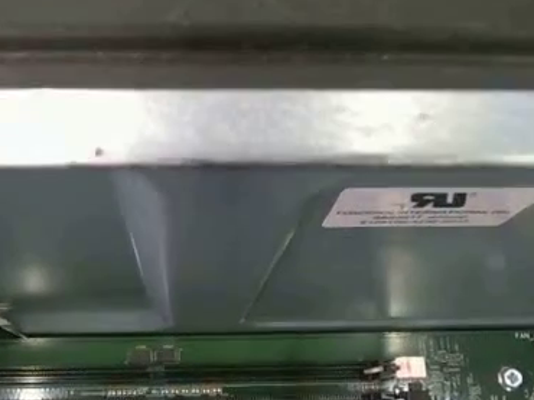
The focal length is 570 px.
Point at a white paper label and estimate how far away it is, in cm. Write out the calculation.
Position in the image: (374, 207)
Edges: (332, 207), (530, 205)
Span in the image = √((530 - 332)² + (207 - 205)²) = 198 px
Real span ≈ 3.1 cm
Distance from the camera = focal length × real span / span in the image = 570 × 3.1 / 198 = 8.9 cm
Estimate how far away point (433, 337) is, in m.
0.196
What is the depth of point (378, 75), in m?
0.047
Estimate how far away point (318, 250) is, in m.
0.109
